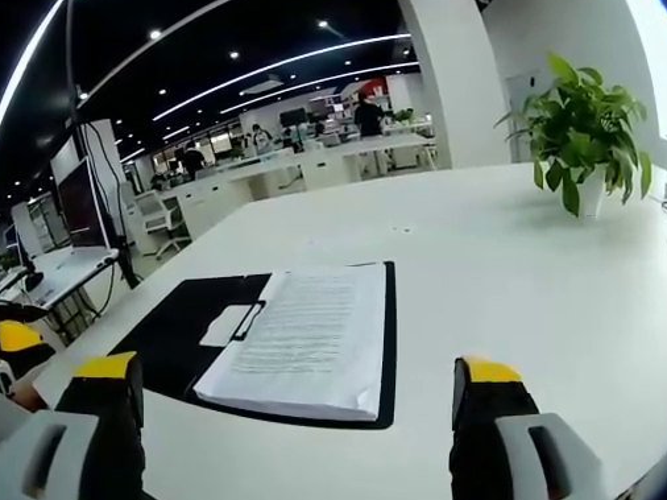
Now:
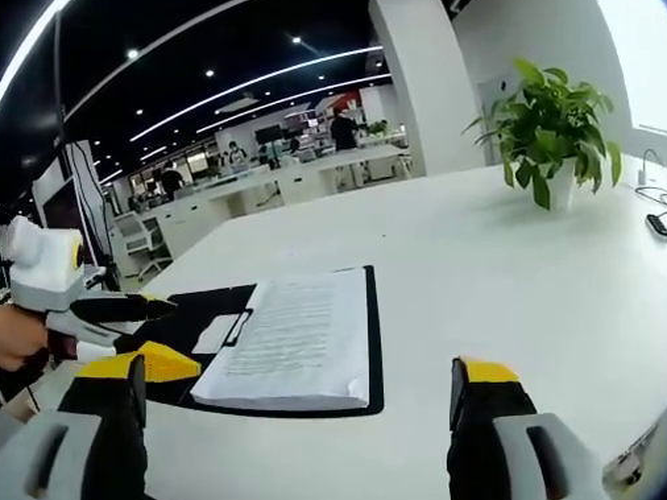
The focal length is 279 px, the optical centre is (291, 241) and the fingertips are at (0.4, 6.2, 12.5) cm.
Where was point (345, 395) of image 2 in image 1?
[354, 408]
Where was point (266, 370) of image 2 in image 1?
[275, 370]
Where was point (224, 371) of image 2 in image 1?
[231, 367]
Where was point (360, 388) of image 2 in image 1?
[370, 401]
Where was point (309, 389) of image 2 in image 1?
[317, 397]
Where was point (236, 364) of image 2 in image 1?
[244, 361]
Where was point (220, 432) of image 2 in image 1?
[223, 432]
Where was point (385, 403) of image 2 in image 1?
[394, 418]
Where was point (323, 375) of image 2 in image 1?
[333, 382]
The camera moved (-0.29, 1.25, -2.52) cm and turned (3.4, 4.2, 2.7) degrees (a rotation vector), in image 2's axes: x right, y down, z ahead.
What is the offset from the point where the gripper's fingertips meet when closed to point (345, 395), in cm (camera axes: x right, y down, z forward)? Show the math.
Match in image 1: (354, 408)
Lens distortion: too large to triangulate
Depth ≈ 24.4 cm
Right of the camera ≈ 5.4 cm
Down from the camera ≈ 15.4 cm
From the fingertips = (right, down, depth) − fingertips = (5.4, 15.4, 24.4) − (0.4, 6.2, 12.5) = (5.0, 9.2, 11.9) cm
Would closing now pinch that exact spot? no
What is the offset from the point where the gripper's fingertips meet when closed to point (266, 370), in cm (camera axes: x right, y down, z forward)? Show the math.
Match in image 1: (275, 370)
Lens distortion: small
Corrected for the turn = (275, 370) rotated by (-3.4, -4.2, -2.7) degrees = (260, 393)
Shift in y = 393 − 370 = 23 px
Pixels from centre = 393 − 241 = 152 px
Depth = (focal length × move down − pixels from centre × move ahead) ÷ shift = (279 × 1.25 − 152 × (-2.52)) ÷ 23 = (348.75 − (-383.04)) ÷ 23 = 731.79 ÷ 23 = 31.8 cm
Right of the camera ≈ -3.1 cm
Down from the camera ≈ 15.8 cm
From the fingertips = (right, down, depth) − fingertips = (-3.1, 15.8, 31.8) − (0.4, 6.2, 12.5) = (-3.5, 9.6, 19.3) cm
Would closing now pinch that exact spot? no
